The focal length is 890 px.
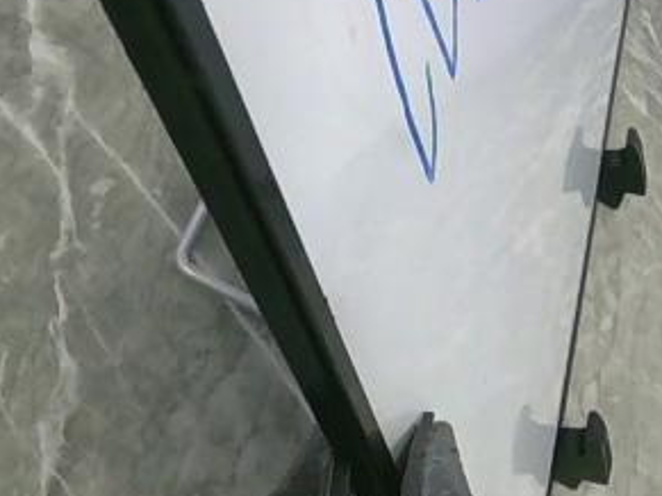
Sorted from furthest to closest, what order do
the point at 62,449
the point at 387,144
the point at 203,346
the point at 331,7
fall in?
the point at 203,346
the point at 62,449
the point at 387,144
the point at 331,7

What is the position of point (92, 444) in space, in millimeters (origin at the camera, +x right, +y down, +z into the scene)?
(-71, 59, 269)

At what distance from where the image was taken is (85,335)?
0.28 metres

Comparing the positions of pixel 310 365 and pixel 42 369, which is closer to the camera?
pixel 310 365

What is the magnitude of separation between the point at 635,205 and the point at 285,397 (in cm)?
22.1

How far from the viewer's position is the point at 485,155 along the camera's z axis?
0.19 metres

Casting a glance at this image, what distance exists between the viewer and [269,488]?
0.28 metres

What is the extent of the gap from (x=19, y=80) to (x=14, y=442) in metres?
0.13

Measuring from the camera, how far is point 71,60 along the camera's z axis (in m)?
0.33

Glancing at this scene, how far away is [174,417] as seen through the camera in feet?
0.93

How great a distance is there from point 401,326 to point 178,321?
177mm

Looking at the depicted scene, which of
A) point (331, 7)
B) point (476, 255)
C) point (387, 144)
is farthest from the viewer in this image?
point (476, 255)

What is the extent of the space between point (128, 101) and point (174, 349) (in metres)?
0.10

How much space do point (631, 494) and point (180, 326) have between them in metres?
0.19

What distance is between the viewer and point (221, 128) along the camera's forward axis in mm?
84

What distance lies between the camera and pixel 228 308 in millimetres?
310

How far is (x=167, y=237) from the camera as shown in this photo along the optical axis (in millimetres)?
314

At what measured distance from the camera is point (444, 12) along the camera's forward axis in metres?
0.15

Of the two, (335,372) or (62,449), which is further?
(62,449)

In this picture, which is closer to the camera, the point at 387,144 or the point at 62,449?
the point at 387,144

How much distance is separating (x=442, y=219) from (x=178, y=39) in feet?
0.28

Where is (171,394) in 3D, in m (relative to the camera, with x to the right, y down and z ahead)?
(-0.050, 0.047, 0.286)

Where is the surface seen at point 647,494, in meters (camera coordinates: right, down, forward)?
(0.128, 0.100, 0.343)
